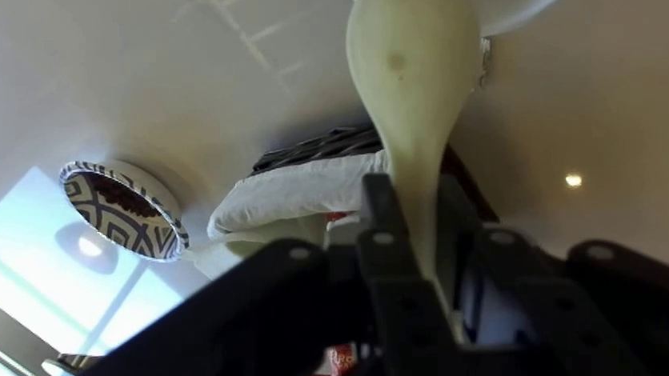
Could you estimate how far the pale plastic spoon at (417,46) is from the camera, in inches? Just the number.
6.2
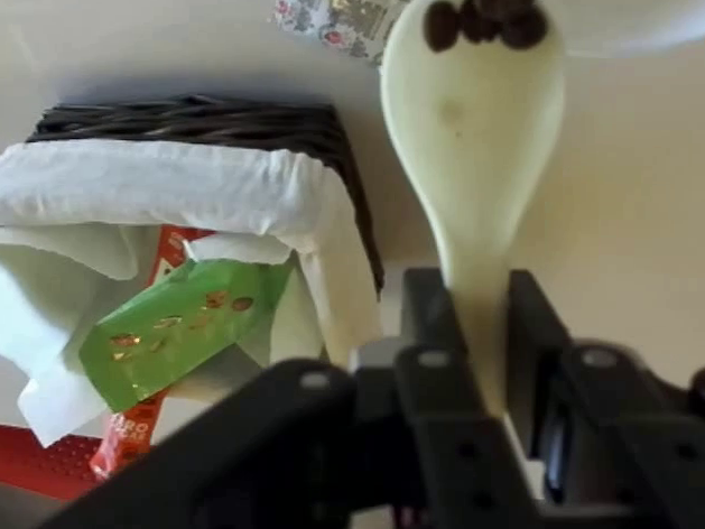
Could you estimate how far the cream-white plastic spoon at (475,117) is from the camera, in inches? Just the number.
6.2
